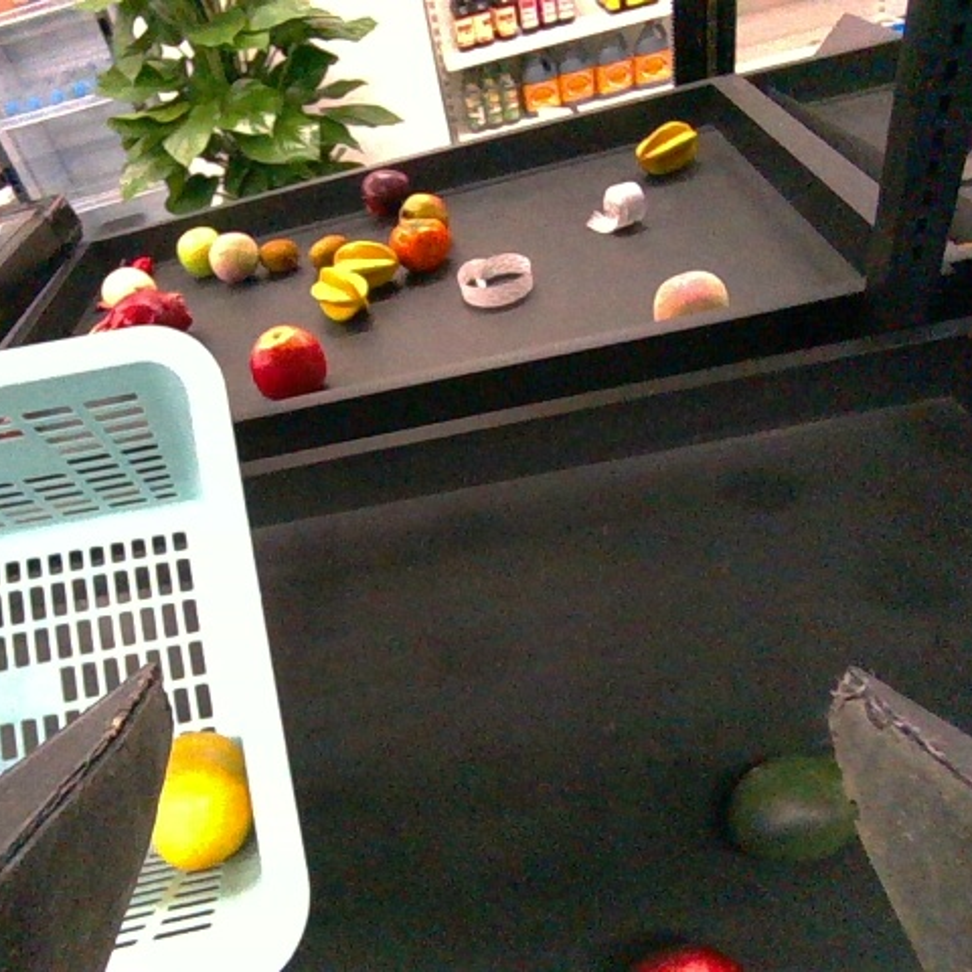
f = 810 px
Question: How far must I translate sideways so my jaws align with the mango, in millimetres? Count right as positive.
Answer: -115

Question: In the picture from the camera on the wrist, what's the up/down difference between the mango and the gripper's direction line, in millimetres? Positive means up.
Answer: -281

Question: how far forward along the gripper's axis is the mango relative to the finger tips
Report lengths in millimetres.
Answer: 210

